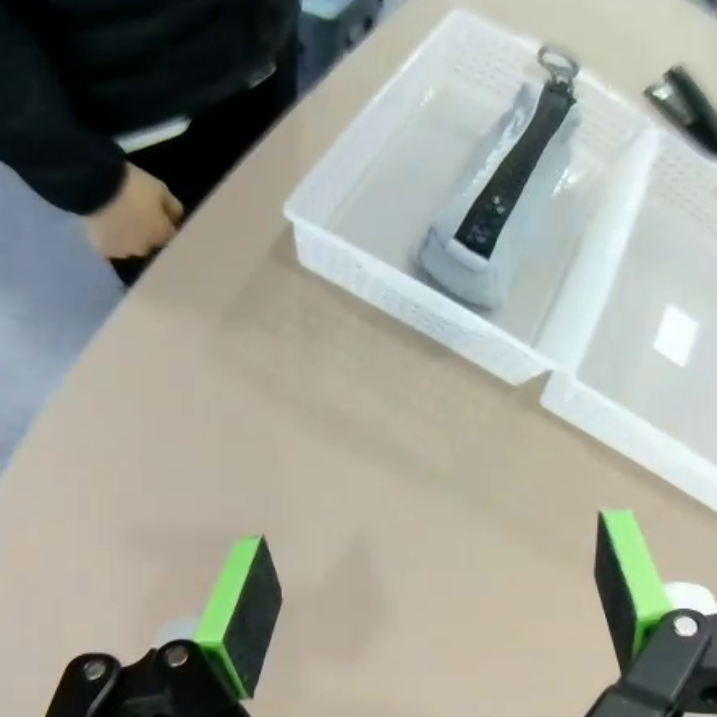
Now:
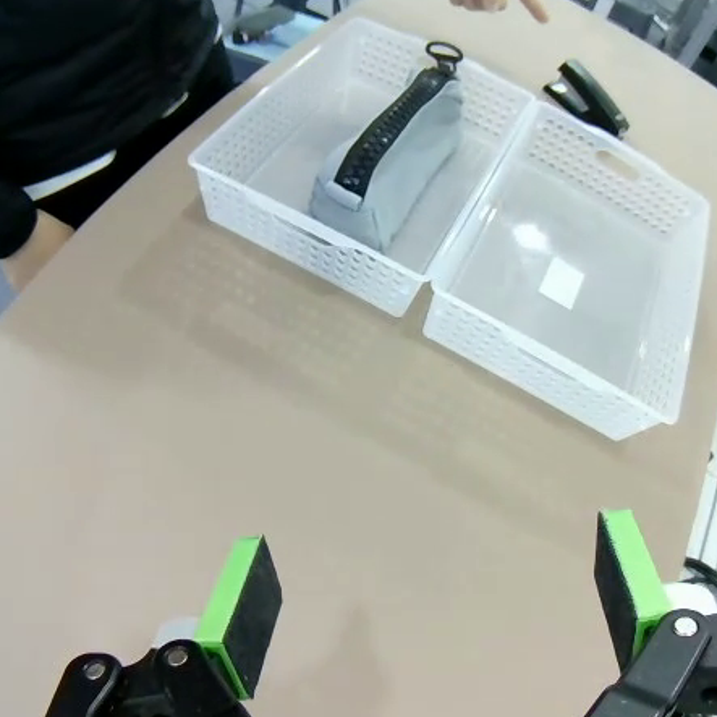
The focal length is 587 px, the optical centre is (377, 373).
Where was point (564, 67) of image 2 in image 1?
[669, 74]
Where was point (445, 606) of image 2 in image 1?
[553, 689]
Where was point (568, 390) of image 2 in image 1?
[685, 474]
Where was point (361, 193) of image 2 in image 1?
[486, 254]
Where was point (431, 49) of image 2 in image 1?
[543, 58]
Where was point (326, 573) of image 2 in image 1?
[443, 667]
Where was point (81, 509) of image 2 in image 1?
[184, 612]
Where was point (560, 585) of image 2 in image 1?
hidden
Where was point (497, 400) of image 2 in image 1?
[611, 476]
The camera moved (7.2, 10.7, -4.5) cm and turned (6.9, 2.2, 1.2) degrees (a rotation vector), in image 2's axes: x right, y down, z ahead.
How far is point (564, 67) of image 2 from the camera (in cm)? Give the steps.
In image 1: (669, 74)
Lens distortion: too large to triangulate
Depth ~ 64.2 cm
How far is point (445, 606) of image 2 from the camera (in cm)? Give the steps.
In image 1: (553, 689)
Lens distortion: too large to triangulate
Depth ~ 39.2 cm
